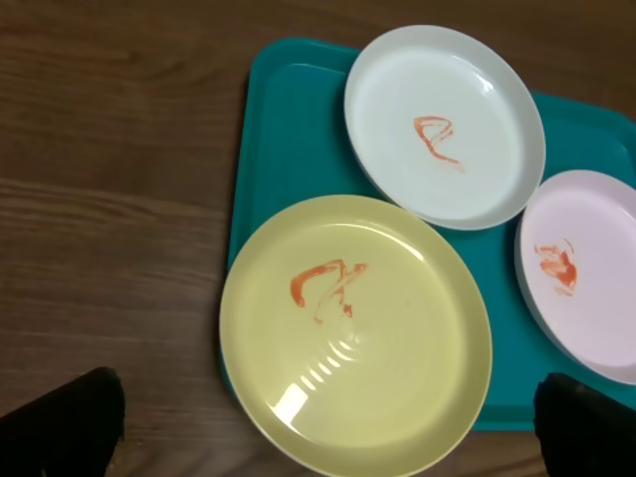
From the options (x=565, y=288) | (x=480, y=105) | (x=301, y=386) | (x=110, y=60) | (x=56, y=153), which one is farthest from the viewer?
(x=480, y=105)

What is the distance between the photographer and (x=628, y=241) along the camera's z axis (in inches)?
15.45

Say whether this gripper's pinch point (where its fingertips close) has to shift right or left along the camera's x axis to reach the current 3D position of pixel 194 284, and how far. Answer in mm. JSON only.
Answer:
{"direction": "left", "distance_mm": 84}

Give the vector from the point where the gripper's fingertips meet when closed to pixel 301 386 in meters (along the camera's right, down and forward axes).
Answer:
(-0.012, 0.059, 0.175)

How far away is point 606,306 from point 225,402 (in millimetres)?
323

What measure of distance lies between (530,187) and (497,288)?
9.2cm

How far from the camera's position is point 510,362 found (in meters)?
0.325

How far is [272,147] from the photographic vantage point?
33.6cm

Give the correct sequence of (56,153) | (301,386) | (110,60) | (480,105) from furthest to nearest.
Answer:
(480,105) → (110,60) → (56,153) → (301,386)

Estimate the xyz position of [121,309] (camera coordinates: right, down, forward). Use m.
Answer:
(-0.124, 0.045, 0.273)

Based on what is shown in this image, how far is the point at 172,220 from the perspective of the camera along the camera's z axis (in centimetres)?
30.0

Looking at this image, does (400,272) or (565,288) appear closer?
(400,272)

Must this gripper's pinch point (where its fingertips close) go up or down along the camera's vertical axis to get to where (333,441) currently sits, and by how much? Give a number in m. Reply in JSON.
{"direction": "down", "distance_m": 0.090}

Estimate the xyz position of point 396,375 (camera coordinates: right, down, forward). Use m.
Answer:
(0.053, 0.092, 0.287)

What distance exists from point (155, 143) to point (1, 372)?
0.566 feet

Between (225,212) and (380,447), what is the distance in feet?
0.615

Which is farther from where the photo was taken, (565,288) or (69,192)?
(565,288)

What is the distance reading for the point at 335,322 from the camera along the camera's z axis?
291 millimetres

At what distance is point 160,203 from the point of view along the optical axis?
30.2 centimetres

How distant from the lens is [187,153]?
0.320 m

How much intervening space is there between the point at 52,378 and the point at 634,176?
0.530m

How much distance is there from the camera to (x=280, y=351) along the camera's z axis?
274mm

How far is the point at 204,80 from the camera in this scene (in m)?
0.345

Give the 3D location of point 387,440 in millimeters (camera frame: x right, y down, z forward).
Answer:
(44, 127, 268)

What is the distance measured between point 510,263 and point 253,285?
0.217 meters

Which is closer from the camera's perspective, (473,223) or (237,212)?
(237,212)

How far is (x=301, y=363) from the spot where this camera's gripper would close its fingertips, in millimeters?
186
